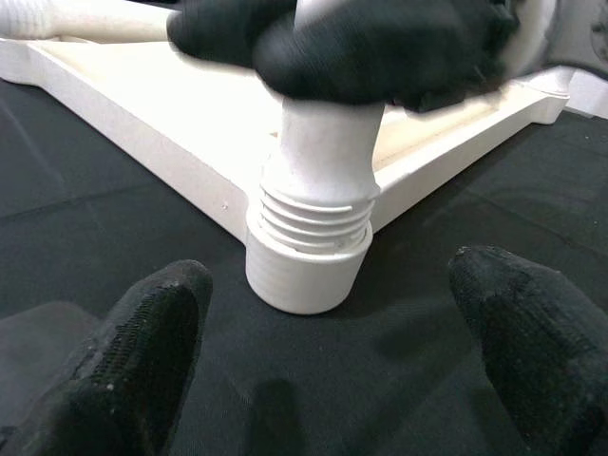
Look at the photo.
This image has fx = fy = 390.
Q1. From where this photo was taken, how far away is the point at (166, 160)?
(1) 47.1cm
(2) 23.2cm
A1. 2

Q2. How much distance separates the camera from the point at (228, 172)?
(1) 19.9cm
(2) 32.2cm
A2. 1

Q3. Find the depth of the point at (498, 198).
(1) 60.8cm
(2) 31.9cm
(3) 16.8cm
A3. 2

Q4. Is it the point at (546, 379) or the point at (392, 402) that's closer to the camera?
(1) the point at (546, 379)
(2) the point at (392, 402)
A4. 1

Q5. Please tell me the depth of the point at (156, 346) as seen from the camera.
(1) 7.0cm
(2) 14.3cm
A5. 1

Q6. Could you work out the distance between the point at (546, 379) and the point at (166, 160)?
(1) 11.4cm
(2) 21.9cm
A6. 2

Q7. is the camera less than 10cm away from the point at (326, 281)
(1) No
(2) Yes
A7. 1

